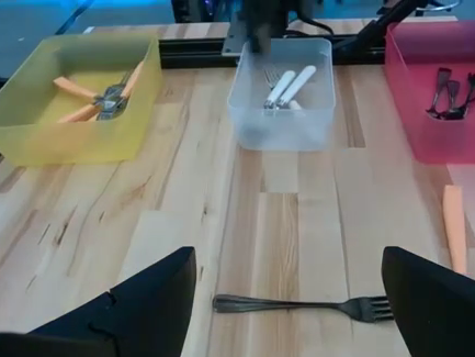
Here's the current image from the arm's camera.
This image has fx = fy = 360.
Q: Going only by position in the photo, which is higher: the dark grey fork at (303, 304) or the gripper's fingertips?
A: The gripper's fingertips
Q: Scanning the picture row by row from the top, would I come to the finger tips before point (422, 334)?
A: Yes
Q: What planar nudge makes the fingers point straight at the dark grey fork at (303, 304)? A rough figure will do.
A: Right 3cm, down 14cm
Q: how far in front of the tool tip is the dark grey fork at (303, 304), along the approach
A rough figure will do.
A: 17cm
